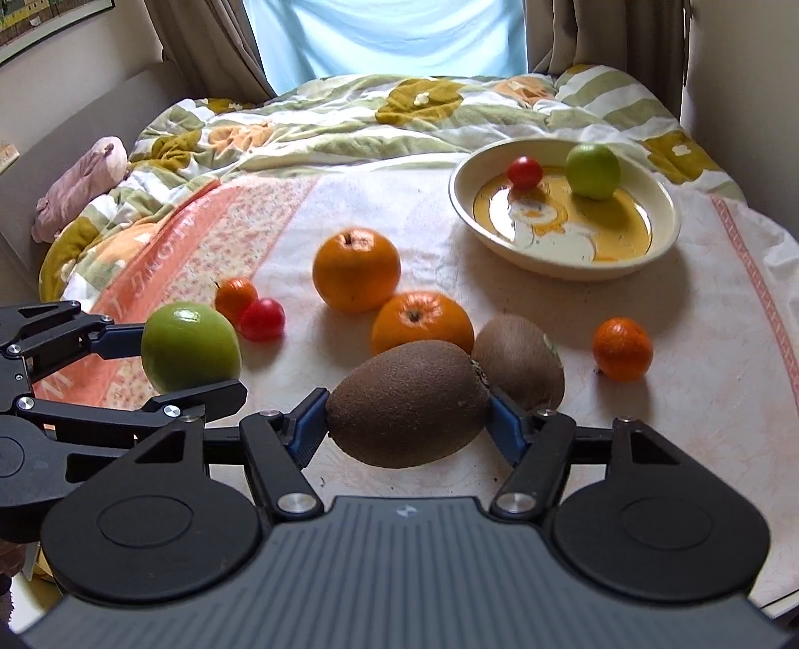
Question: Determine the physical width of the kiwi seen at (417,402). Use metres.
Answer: 0.055 metres

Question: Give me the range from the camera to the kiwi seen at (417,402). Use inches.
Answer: 4.6 inches

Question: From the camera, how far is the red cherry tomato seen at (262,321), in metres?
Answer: 0.247 metres

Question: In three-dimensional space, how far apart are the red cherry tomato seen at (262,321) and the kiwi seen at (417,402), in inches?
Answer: 6.6 inches

